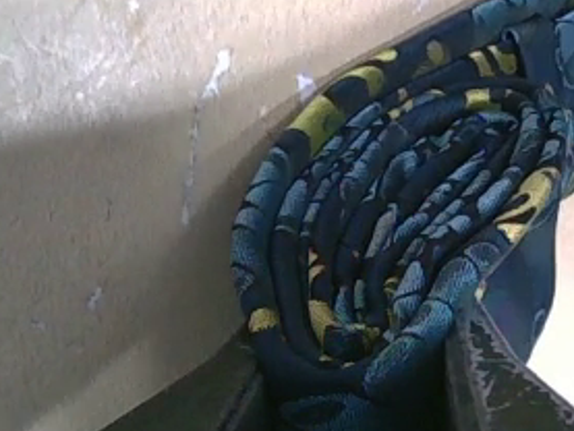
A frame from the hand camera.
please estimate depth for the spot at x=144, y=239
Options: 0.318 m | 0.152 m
0.152 m
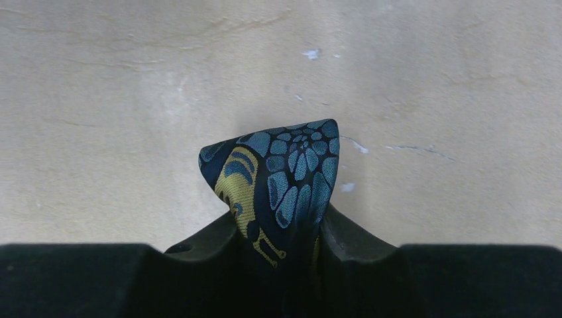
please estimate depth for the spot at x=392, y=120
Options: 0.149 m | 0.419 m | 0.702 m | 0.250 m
0.149 m
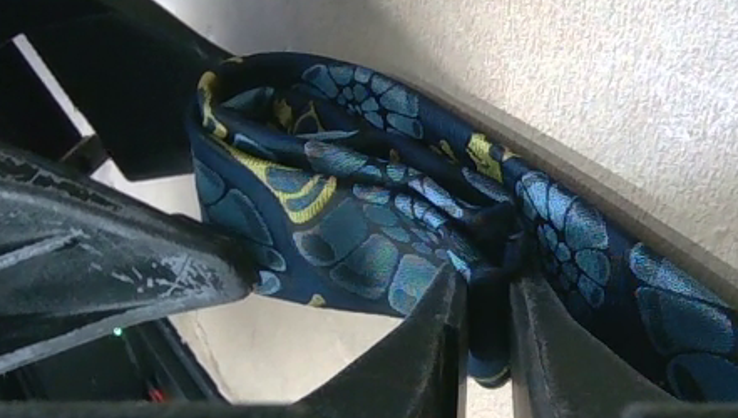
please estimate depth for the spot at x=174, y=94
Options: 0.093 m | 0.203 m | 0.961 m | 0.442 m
0.203 m
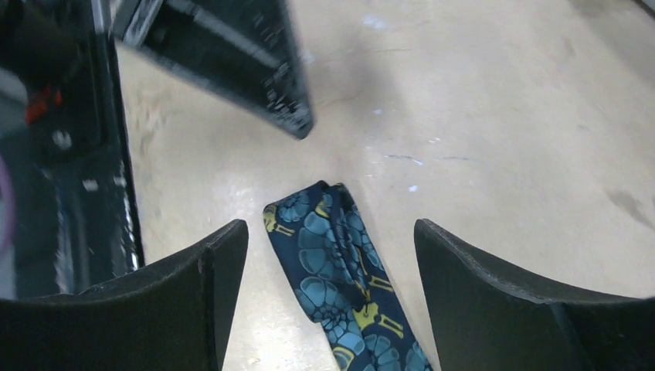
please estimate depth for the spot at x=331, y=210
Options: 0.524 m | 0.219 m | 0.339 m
0.219 m
